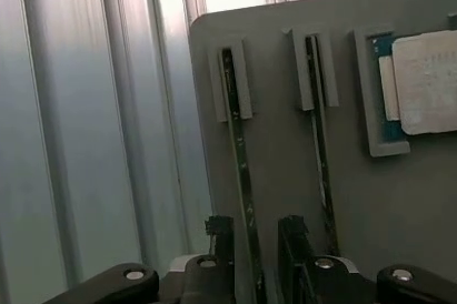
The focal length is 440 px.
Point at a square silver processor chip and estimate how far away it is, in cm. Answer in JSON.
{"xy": [441, 74], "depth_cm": 18.8}
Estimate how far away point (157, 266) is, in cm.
21.8
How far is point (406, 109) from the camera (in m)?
0.189
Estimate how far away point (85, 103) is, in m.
0.217
